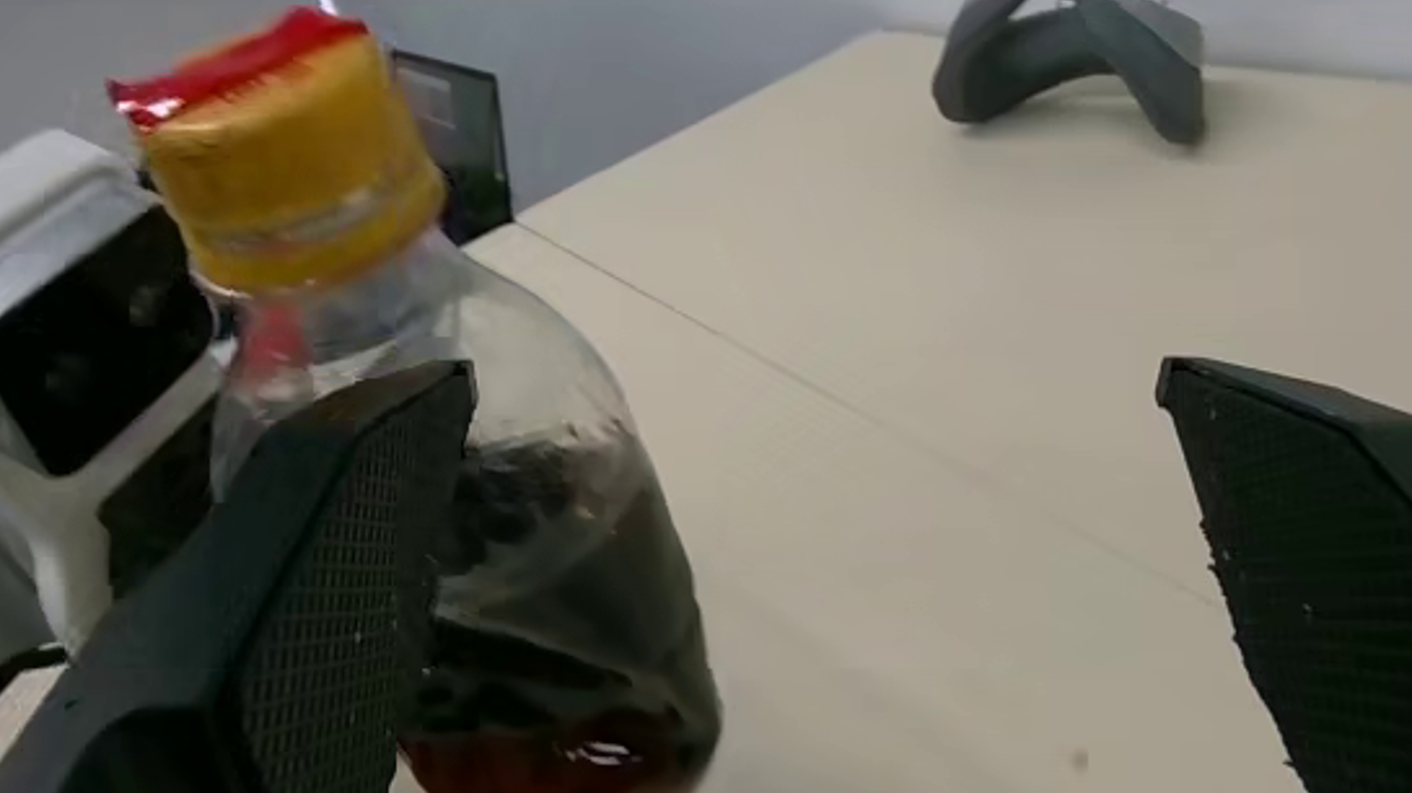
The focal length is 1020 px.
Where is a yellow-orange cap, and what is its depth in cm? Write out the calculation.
Pixel: (281, 146)
Endpoints: (170, 208), (402, 99)
Size in the image = √((402 − 170)² + (208 − 99)²) = 256 px
Physical size ≈ 2.7 cm
Depth = focal length × physical size ÷ size in the image = 1020 × 2.7 ÷ 256 = 10.8 cm
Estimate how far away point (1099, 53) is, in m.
0.61
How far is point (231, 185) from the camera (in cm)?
10.5
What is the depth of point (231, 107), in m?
0.10
